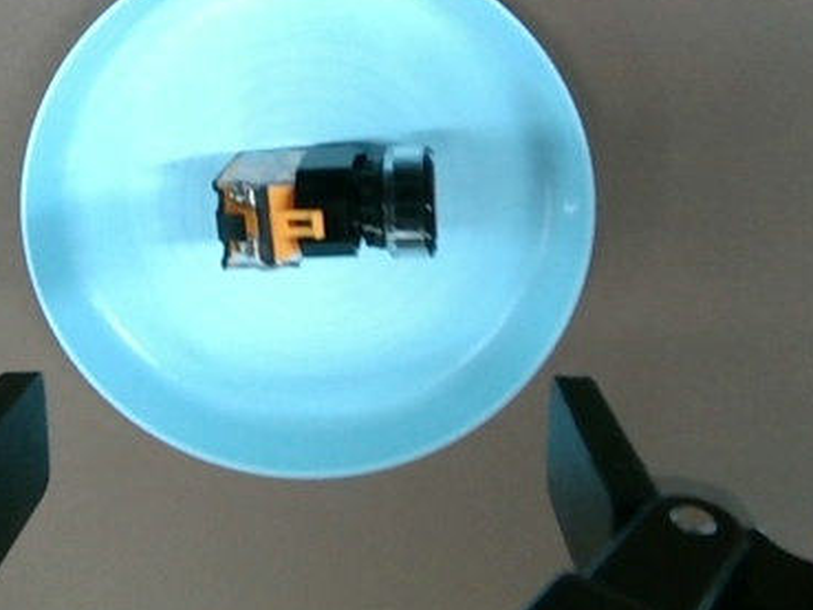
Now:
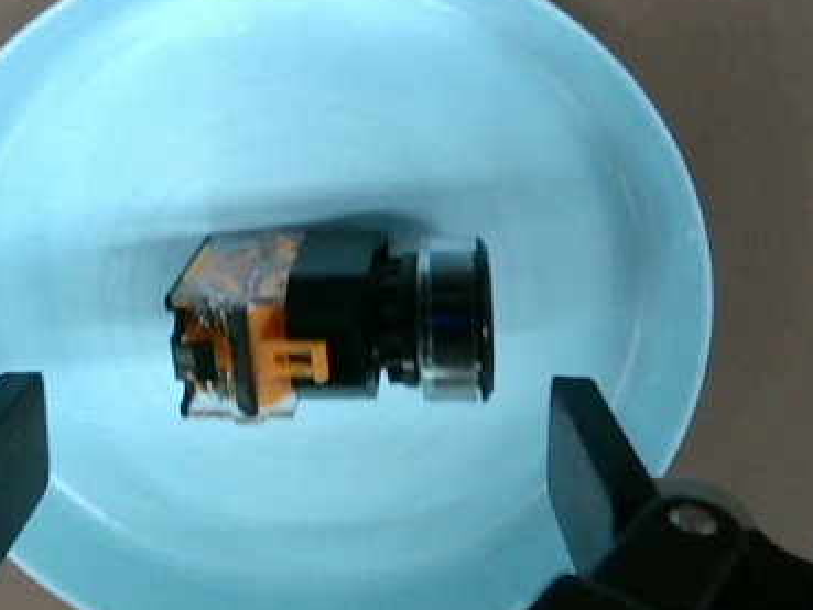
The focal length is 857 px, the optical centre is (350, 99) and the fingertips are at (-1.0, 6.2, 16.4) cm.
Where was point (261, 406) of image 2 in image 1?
[277, 258]
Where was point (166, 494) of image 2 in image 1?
[205, 348]
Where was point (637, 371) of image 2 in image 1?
[545, 257]
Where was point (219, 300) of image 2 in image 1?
[249, 183]
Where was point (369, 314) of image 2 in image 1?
[351, 194]
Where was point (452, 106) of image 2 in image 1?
[414, 61]
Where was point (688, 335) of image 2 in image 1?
[578, 230]
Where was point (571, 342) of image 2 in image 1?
[499, 234]
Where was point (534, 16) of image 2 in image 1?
out of view
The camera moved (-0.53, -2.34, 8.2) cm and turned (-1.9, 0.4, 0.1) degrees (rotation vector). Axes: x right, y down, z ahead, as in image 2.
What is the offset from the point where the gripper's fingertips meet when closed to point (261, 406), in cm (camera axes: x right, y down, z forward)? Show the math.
Same point in image 1: (277, 258)
Lens distortion: small
Corrected for the turn = (277, 258) rotated by (1.9, -0.4, -0.1) degrees = (272, 229)
Parallax in y = 229 - 406 = -177 px
Pixels from centre = 229 - 99 = 130 px
Depth = (focal length * move down - pixels from centre * move ahead) / parallax = (857 * (-2.34) - 130 * 8.2) / (-177) = (-2005.38 - 1066) / (-177) = -3071.38 / (-177) = 17.4 cm
Right of the camera = (x - centre x) * depth / focal length = (261 - 350) * 17.4 / 857 = -1.8 cm
Down from the camera = (y - centre y) * depth / focal length = (406 - 99) * 17.4 / 857 = 6.2 cm
Offset = (right, down, depth) - fingertips = (-1.8, 6.2, 17.4) - (-1.0, 6.2, 16.4) = (-0.8, 0.0, 1.0) cm
Is that point where the fingertips would close? maybe
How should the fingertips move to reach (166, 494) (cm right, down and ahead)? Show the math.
Same point in image 1: (205, 348)
Lens distortion: small
Corrected for the turn = (205, 348) rotated by (1.9, -0.4, -0.1) degrees = (201, 318)
Parallax in y = 318 - 494 = -176 px
Pixels from centre = 318 - 99 = 219 px
Depth = (focal length * move down - pixels from centre * move ahead) / parallax = (857 * (-2.34) - 219 * 8.2) / (-176) = (-2005.38 - 1795.8) / (-176) = -3801.18 / (-176) = 21.6 cm
Right of the camera = (x - centre x) * depth / focal length = (166 - 350) * 21.6 / 857 = -4.6 cm
Down from the camera = (y - centre y) * depth / focal length = (494 - 99) * 21.6 / 857 = 10.0 cm
Offset = (right, down, depth) - fingertips = (-4.6, 10.0, 21.6) - (-1.0, 6.2, 16.4) = (-3.6, 3.8, 5.2) cm
Is that point where the fingertips would close? no
